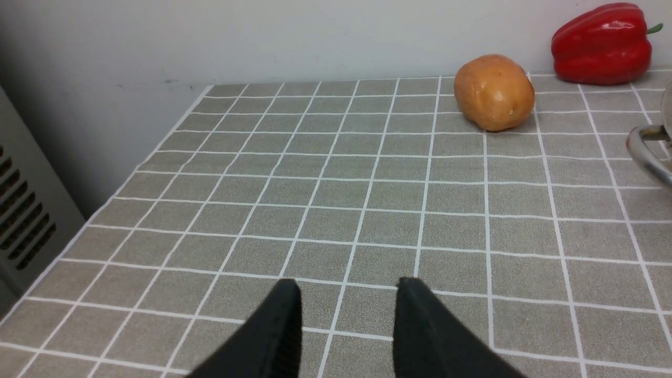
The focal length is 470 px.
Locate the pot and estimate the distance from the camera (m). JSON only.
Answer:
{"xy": [648, 155], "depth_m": 0.264}

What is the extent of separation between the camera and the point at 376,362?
0.261 meters

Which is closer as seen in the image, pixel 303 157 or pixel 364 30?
pixel 303 157

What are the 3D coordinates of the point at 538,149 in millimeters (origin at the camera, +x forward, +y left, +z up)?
(399, -168, 38)

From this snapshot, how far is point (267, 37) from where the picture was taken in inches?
21.29

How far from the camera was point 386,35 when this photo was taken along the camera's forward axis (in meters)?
0.520

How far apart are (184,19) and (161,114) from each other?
0.464ft

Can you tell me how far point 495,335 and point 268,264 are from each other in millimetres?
152

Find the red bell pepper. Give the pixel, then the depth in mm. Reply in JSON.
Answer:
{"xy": [601, 44], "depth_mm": 443}

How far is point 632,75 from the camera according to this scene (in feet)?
1.478

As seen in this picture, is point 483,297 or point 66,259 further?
point 66,259

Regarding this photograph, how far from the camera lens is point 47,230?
1.803 ft

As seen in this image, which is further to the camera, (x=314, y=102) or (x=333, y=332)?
(x=314, y=102)

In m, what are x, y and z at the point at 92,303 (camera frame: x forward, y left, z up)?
(0.315, 0.163, -0.072)

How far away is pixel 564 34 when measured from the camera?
46.4cm

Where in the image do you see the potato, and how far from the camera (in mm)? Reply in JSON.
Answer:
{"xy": [494, 92], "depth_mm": 402}

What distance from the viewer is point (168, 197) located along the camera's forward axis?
39.9 cm

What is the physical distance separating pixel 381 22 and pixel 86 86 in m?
0.391

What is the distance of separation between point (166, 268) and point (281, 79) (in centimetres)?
30.9

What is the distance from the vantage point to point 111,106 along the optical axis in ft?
2.076
